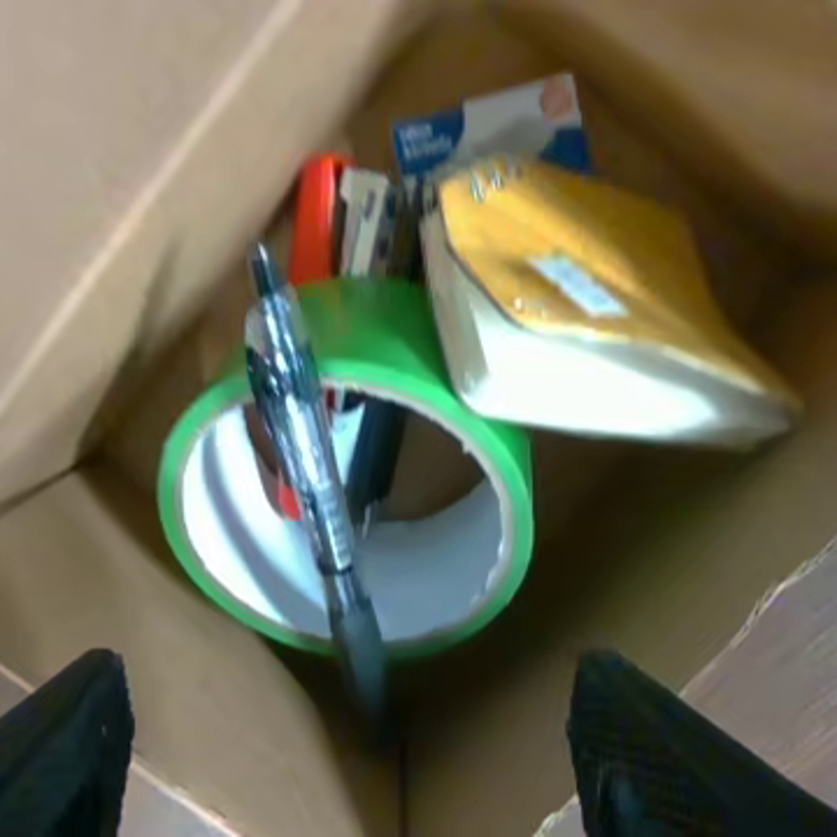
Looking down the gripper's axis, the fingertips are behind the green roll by 94 mm.
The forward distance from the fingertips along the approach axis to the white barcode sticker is 90 mm.
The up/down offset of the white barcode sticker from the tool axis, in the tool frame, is 30 mm up.
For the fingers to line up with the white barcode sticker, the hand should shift 43 mm to the right.
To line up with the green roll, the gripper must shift right.
